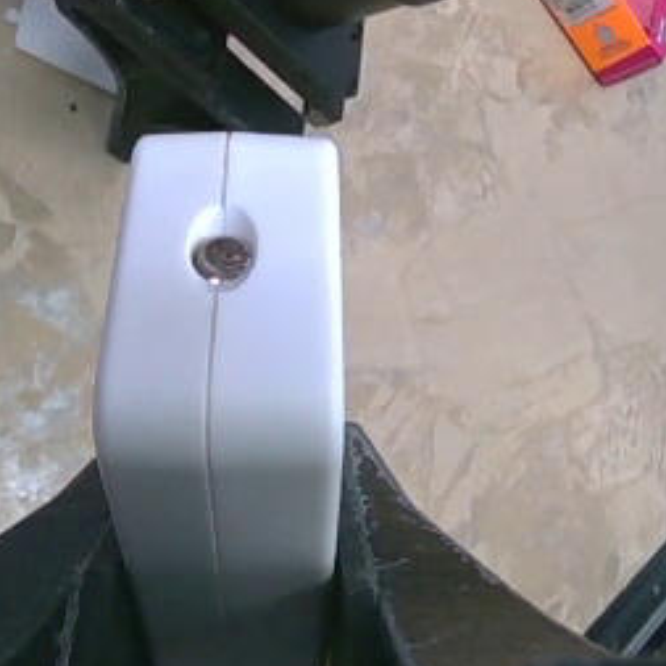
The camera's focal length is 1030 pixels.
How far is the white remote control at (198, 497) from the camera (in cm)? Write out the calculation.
Physical span ≈ 1.9 cm
Opposite edges: (106, 497), (338, 497)
Span in pixels = 338 − 106 = 232 px
Depth = focal length × physical span ÷ span in pixels = 1030 × 1.9 ÷ 232 = 8.4 cm
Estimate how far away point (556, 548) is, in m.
0.501
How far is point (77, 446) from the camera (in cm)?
33.6
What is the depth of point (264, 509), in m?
0.085
